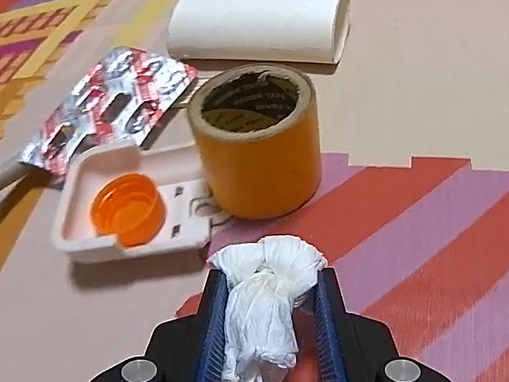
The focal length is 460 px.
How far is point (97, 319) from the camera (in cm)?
15.9
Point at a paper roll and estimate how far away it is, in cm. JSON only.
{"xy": [244, 22], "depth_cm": 23.7}
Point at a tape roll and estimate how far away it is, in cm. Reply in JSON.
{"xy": [244, 153], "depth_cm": 15.3}
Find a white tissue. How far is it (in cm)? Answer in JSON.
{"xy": [270, 274], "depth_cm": 12.1}
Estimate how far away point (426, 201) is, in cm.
17.1
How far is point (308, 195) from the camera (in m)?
0.18
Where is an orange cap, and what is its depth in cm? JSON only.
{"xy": [129, 206], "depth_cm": 17.9}
